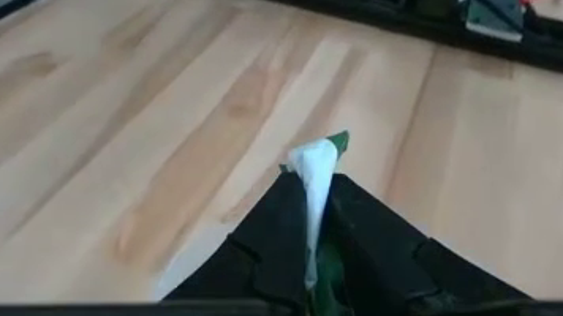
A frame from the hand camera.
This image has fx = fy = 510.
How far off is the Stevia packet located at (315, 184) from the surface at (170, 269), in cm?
Approx. 20.0 cm

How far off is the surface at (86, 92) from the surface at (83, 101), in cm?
Approx. 1.2 cm

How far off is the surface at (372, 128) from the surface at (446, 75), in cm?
Approx. 10.7 cm

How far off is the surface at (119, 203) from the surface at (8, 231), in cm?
Approx. 6.1 cm

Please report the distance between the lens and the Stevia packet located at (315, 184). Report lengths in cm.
Approx. 10.0 cm

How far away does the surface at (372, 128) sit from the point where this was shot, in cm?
Approx. 38.0 cm

